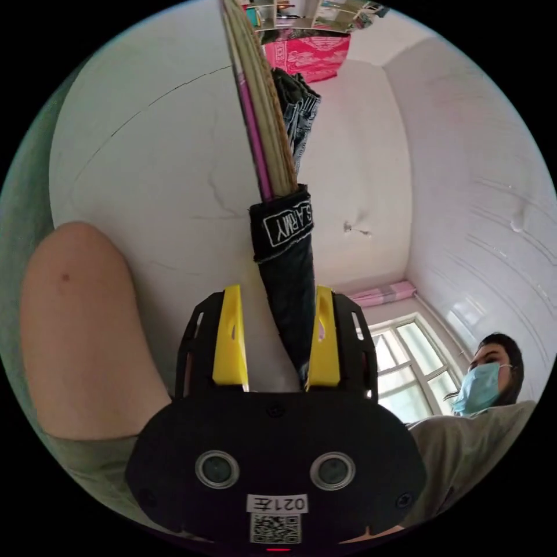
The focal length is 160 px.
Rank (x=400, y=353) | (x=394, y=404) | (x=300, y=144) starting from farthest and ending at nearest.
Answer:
(x=400, y=353) → (x=394, y=404) → (x=300, y=144)

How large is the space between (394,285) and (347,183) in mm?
2067

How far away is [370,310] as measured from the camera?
2.597m

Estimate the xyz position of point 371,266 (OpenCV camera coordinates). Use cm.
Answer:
(164.8, -31.5, 269.9)

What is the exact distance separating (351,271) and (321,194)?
55.66 inches

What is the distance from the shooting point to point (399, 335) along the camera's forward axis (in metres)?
2.212

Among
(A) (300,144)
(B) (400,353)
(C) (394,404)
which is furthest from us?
(B) (400,353)

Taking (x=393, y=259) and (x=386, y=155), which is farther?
(x=393, y=259)

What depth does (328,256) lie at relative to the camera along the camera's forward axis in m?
2.633

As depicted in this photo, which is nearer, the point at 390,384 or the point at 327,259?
the point at 390,384

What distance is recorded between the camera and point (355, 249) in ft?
8.403

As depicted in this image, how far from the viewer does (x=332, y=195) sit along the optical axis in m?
2.131

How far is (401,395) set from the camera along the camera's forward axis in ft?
4.849

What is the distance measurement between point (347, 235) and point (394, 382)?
2.302 meters

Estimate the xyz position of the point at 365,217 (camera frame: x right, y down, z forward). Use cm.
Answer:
(133.8, -103.7, 227.5)

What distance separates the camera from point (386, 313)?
246.2 centimetres

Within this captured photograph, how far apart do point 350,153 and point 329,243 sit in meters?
1.458

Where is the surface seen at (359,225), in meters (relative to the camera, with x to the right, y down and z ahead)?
(1.257, -0.916, 2.351)

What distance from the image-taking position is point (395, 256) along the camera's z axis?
2589 mm

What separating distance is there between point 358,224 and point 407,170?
134.9 centimetres

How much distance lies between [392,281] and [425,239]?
108.3cm

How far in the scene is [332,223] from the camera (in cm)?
234.9

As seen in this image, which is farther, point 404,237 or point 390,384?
point 404,237
